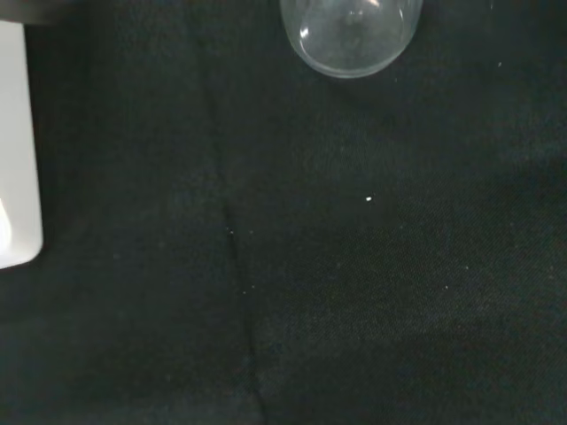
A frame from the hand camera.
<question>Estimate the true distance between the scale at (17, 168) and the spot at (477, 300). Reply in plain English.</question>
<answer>Best guess: 157 mm.</answer>
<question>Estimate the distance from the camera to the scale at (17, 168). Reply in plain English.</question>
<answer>Looks like 179 mm.</answer>
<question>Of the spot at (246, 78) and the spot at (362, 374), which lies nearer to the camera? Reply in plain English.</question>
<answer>The nearer one is the spot at (362, 374).</answer>
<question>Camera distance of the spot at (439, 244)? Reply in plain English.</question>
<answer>Estimated at 183 mm.</answer>
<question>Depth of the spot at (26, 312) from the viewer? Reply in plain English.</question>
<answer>188 mm.</answer>
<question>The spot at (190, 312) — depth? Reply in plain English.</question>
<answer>Around 184 mm.</answer>
